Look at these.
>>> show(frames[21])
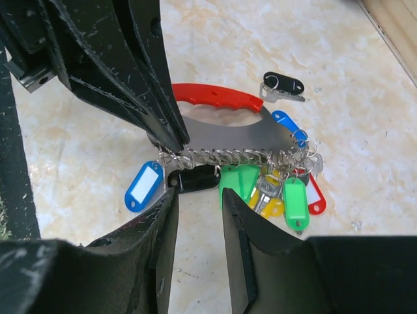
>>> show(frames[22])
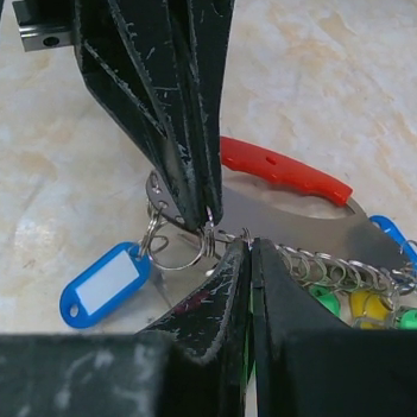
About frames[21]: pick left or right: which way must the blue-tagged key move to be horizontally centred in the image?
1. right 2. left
1
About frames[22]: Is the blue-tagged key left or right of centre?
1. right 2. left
2
